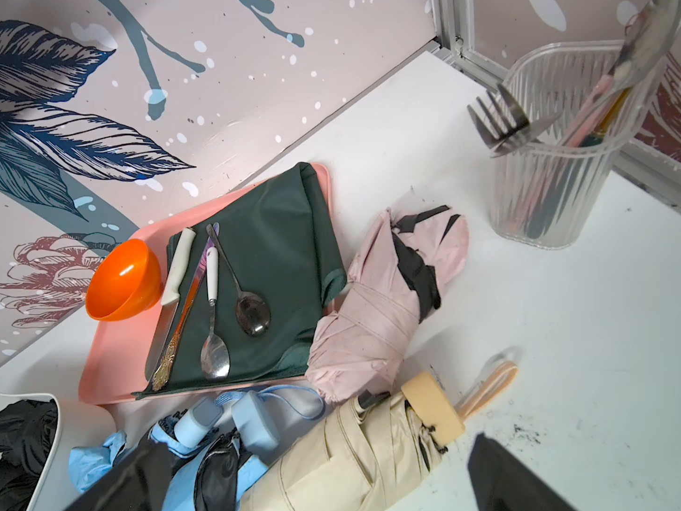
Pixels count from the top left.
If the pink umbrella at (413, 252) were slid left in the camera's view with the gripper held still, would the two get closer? Yes
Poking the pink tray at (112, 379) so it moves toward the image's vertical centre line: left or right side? Left
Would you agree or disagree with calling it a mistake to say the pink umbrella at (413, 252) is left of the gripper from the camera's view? Agree
